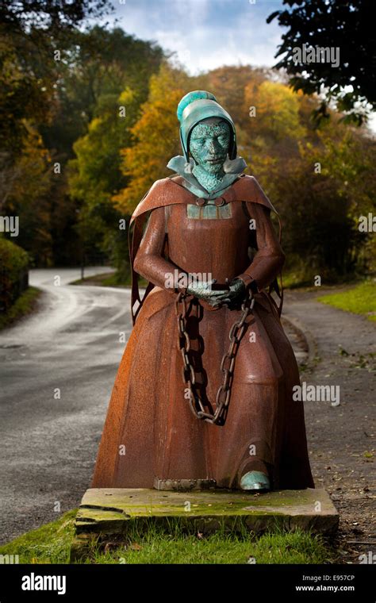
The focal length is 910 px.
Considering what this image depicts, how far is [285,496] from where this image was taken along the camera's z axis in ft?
16.2

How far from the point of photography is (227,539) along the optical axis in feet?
15.1

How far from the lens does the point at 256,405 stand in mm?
5000

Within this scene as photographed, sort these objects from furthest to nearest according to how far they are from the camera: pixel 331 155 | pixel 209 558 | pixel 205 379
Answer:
pixel 331 155 > pixel 205 379 > pixel 209 558

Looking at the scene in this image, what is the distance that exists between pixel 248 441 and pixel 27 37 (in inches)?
759

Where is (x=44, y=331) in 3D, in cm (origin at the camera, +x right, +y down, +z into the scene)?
(-352, 73, 2222)

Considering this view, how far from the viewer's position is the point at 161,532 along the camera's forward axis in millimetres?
4602

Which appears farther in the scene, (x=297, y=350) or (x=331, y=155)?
(x=331, y=155)

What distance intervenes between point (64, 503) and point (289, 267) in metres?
29.5

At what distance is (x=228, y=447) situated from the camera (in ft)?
16.5

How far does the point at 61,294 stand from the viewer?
35344 mm

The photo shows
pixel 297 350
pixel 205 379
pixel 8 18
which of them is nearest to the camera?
pixel 205 379

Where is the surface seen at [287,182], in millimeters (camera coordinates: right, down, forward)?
(3784, -4508, 34500)

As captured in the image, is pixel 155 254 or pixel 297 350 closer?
pixel 155 254

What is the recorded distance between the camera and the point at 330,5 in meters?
13.4

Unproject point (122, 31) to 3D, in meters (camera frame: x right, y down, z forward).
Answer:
(-5.06, -20.89, 70.19)

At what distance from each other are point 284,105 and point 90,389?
48.7 meters

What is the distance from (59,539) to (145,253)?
1.83 meters

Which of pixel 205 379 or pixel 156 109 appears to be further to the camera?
pixel 156 109

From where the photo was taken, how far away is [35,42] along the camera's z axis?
73.2 feet

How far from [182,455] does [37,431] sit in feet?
17.4

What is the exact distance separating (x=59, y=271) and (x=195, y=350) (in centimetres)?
5766

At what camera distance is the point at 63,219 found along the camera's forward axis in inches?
2739
